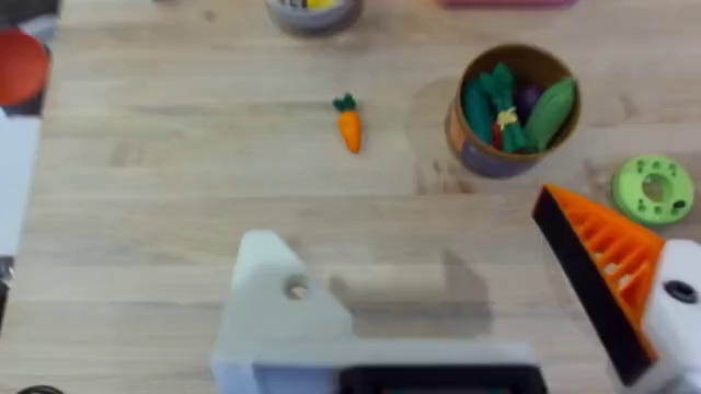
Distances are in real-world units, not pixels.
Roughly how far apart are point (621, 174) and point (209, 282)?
55.9 cm

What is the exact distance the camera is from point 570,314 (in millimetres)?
490

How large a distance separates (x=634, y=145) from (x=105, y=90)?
2.631 ft

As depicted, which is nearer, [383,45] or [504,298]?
[504,298]

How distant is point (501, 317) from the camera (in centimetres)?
49.4

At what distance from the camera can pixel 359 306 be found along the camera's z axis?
19.90 inches

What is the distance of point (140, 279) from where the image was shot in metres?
0.53

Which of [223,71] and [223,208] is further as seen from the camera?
[223,71]

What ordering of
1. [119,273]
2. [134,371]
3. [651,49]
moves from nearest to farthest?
1. [134,371]
2. [119,273]
3. [651,49]

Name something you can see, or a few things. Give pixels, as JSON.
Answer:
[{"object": "bare white holder", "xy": [278, 296]}]

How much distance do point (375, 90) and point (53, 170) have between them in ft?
1.64

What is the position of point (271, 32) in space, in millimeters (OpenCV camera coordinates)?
(-126, -279, 660)

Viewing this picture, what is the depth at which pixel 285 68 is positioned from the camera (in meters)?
0.64

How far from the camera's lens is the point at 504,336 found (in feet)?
1.59

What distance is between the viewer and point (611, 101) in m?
0.58

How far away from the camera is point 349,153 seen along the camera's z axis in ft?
1.90

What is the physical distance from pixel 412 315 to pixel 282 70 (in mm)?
419

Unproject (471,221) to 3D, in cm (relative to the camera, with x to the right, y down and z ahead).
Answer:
(16.7, 2.8, 53.7)
